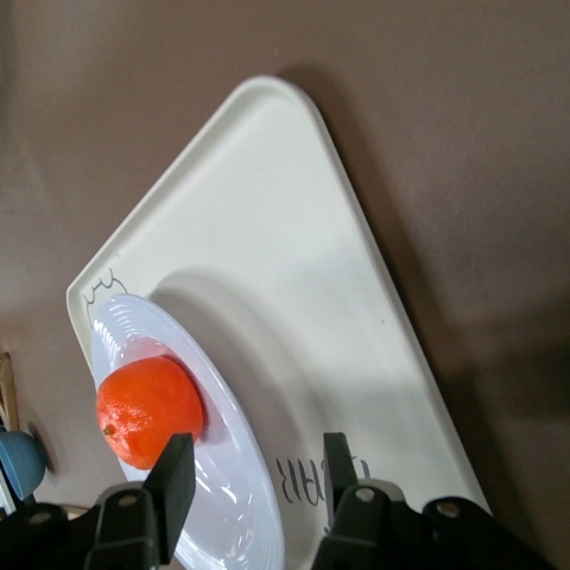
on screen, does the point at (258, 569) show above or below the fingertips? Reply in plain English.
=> The point at (258, 569) appears below the fingertips in the photo.
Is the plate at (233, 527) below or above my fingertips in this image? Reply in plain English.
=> In the image, the plate at (233, 527) is below the fingertips.
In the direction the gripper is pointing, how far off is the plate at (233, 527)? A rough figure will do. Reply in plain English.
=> The axial distance from the jaws to the plate at (233, 527) is 7 inches.
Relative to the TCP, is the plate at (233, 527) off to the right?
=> nope
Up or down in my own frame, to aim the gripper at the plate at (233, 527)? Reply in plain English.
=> In the gripper's own frame, the vertical direction toward the plate at (233, 527) is down.
